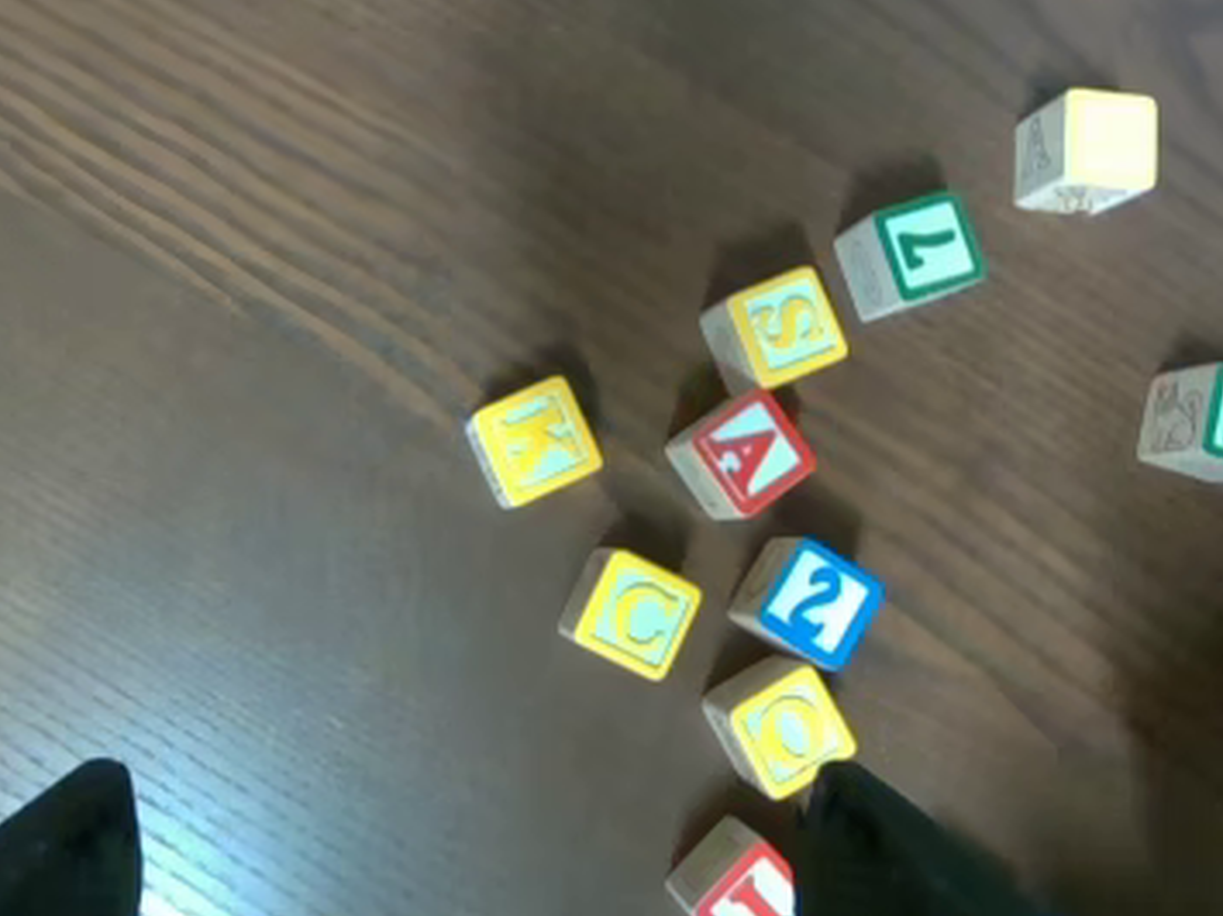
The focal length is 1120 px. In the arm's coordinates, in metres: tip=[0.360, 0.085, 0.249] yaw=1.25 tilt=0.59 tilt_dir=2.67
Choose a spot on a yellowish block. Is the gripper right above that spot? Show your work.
Yellowish block: at (776, 717)
Where the gripper would land: (373, 640)
Gap right in the picture ~ 0.117 m
Gap up in the picture ~ -0.020 m
Picture right, in the arm's axes = (cos(yaw), sin(yaw)) = (cos(1.25), sin(1.25)) = (0.315, 0.949)
Picture up, in the arm's axes = (-sin(yaw), cos(yaw)) = (-0.949, 0.315)
Move = gap right * picture right + gap up * picture up = 0.117 * (0.315, 0.949) + (-0.020) * (-0.949, 0.315) = (0.056, 0.105) m
New position = tip + move = (0.360, 0.085) + (0.056, 0.105) = (0.416, 0.190) m
Length of the move = sqrt(0.056**2 + 0.105**2) = 0.119 m
Lined up (within 0.02 m)? 0.119 >= 0.02, so no
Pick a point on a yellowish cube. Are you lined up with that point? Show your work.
Yellowish cube: at (776, 339)
Where the gripper would land: (373, 640)
Gap right in the picture ~ 0.118 m
Gap up in the picture ~ 0.092 m
Picture right, in the arm's axes = (cos(yaw), sin(yaw)) = (cos(1.25), sin(1.25)) = (0.315, 0.949)
Picture up, in the arm's axes = (-sin(yaw), cos(yaw)) = (-0.949, 0.315)
Move = gap right * picture right + gap up * picture up = 0.118 * (0.315, 0.949) + 0.092 * (-0.949, 0.315) = (-0.050, 0.141) m
New position = tip + move = (0.360, 0.085) + (-0.050, 0.141) = (0.310, 0.226) m
Length of the move = sqrt((-0.050)**2 + 0.141**2) = 0.150 m
Lined up (within 0.02 m)? 0.150 >= 0.02, so no
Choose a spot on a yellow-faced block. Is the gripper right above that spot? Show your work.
Yellow-faced block: at (532, 442)
Where the gripper would land: (373, 640)
Gap right in the picture ~ 0.045 m
Gap up in the picture ~ 0.059 m
Picture right, in the arm's axes = (cos(yaw), sin(yaw)) = (cos(1.25), sin(1.25)) = (0.315, 0.949)
Picture up, in the arm's axes = (-sin(yaw), cos(yaw)) = (-0.949, 0.315)
Move = gap right * picture right + gap up * picture up = 0.045 * (0.315, 0.949) + 0.059 * (-0.949, 0.315) = (-0.042, 0.061) m
New position = tip + move = (0.360, 0.085) + (-0.042, 0.061) = (0.318, 0.146) m
Length of the move = sqrt((-0.042)**2 + 0.061**2) = 0.074 m
Lined up (within 0.02 m)? 0.074 >= 0.02, so no
